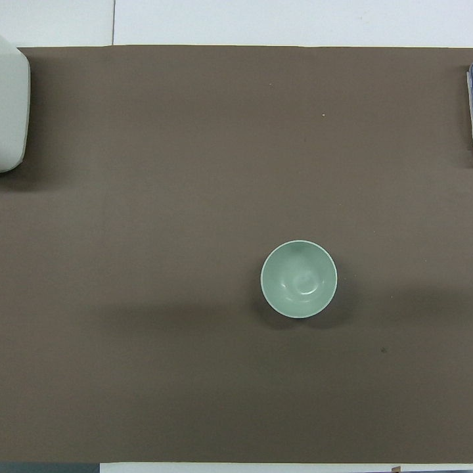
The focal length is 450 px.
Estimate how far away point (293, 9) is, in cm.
91.7
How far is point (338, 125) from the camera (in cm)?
88.4
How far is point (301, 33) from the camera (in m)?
0.910
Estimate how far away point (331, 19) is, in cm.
91.5
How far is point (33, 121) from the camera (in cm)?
87.4
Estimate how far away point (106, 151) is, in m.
0.878
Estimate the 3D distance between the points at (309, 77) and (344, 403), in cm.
62.9
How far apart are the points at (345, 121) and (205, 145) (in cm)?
27.8
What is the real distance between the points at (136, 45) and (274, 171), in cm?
38.0
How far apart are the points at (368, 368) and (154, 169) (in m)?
0.558
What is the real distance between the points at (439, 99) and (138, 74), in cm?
59.7
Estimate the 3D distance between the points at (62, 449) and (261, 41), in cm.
85.6
